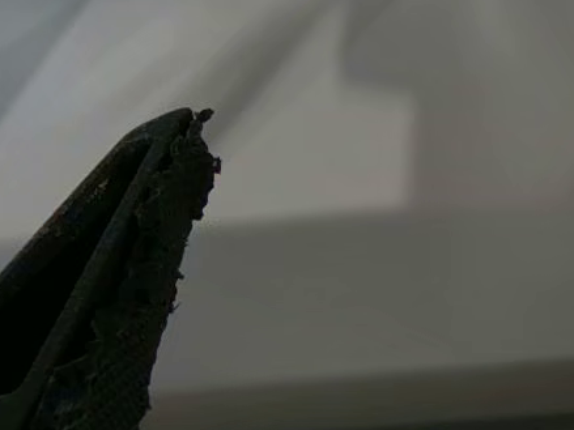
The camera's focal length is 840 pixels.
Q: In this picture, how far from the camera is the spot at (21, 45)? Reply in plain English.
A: The spot at (21, 45) sits about 385 mm away.
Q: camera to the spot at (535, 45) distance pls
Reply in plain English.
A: Looks like 293 mm.
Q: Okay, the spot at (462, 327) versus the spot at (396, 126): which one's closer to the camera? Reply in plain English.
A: The spot at (462, 327) is closer.
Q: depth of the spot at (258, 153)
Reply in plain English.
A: The spot at (258, 153) sits about 279 mm away.
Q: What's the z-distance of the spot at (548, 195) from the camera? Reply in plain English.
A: About 230 mm.
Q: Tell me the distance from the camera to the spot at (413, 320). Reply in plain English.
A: Depth: 207 mm.
